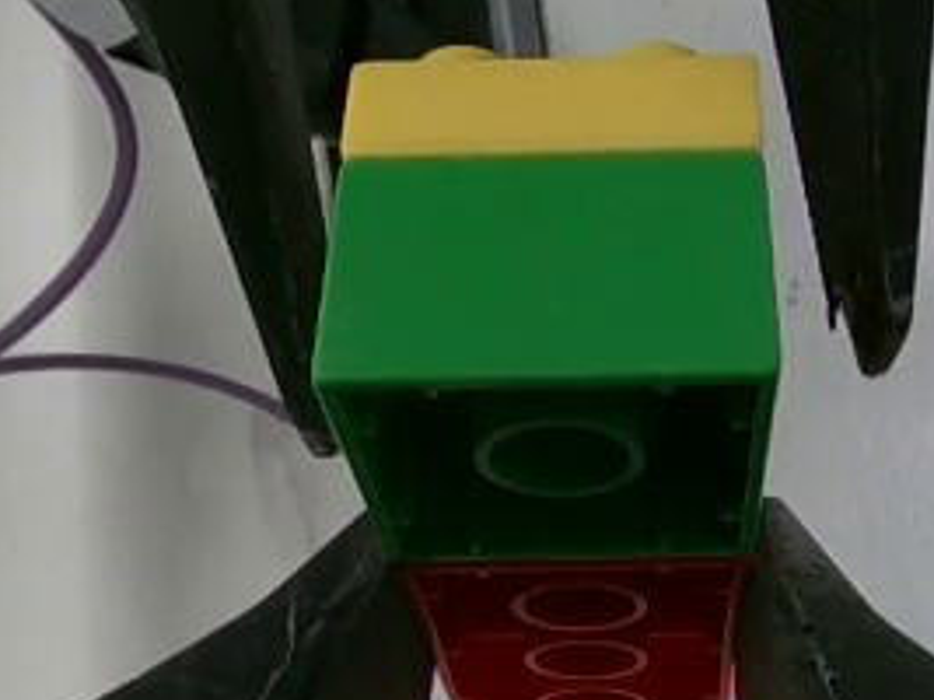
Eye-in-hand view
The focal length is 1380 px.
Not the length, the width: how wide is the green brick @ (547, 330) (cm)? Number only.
3.1

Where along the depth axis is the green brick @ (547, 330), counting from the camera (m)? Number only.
0.092

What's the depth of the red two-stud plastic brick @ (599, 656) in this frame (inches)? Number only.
5.6

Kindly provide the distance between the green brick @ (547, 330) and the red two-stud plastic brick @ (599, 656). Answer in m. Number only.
0.059

